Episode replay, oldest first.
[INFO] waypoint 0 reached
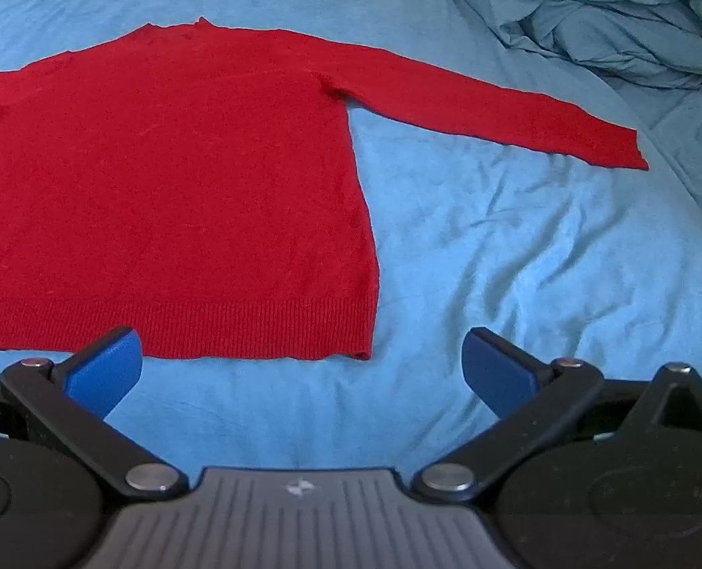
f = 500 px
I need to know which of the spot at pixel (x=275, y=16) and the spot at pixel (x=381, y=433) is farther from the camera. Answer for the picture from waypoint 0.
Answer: The spot at pixel (x=275, y=16)
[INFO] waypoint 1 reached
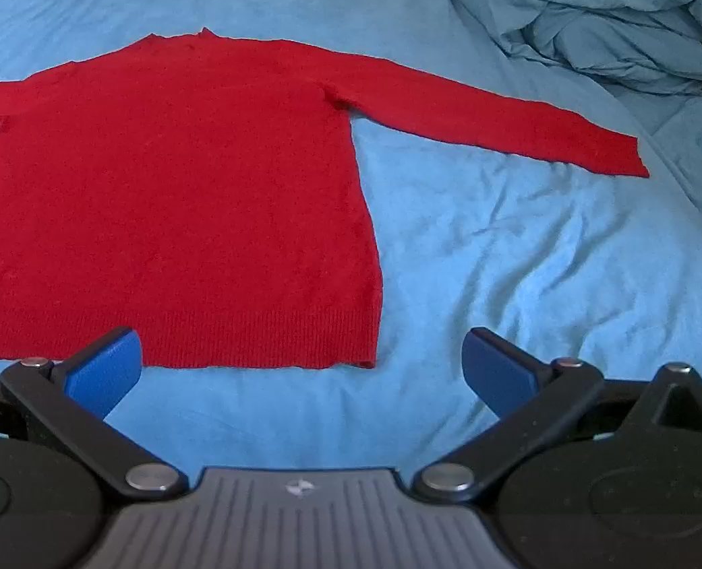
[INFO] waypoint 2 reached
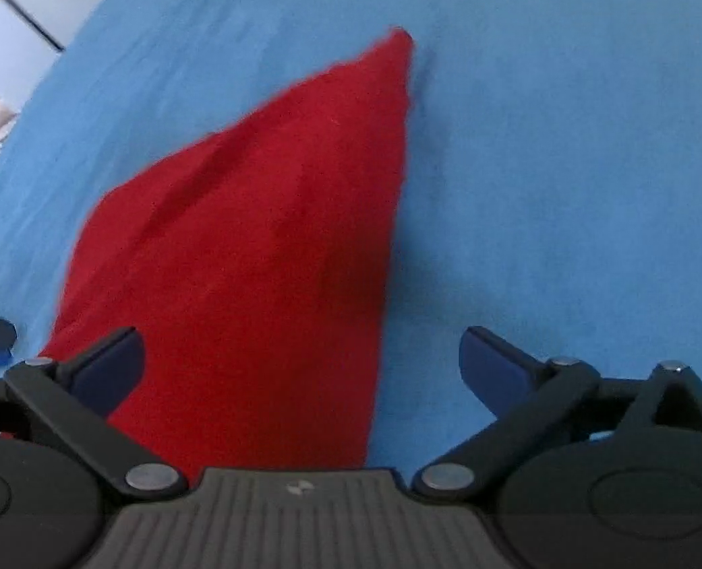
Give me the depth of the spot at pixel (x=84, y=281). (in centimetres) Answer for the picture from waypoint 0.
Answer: ~36.0 cm
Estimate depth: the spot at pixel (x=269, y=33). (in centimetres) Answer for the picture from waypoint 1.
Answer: ~72.1 cm
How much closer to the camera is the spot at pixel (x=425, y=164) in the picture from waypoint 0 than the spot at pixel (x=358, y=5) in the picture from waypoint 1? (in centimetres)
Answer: 28.9 cm
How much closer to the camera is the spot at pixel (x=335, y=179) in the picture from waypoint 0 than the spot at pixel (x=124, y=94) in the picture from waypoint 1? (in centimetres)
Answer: 8.2 cm
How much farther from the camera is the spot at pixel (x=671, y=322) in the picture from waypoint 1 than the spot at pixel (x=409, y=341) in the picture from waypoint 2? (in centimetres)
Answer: 23.4 cm
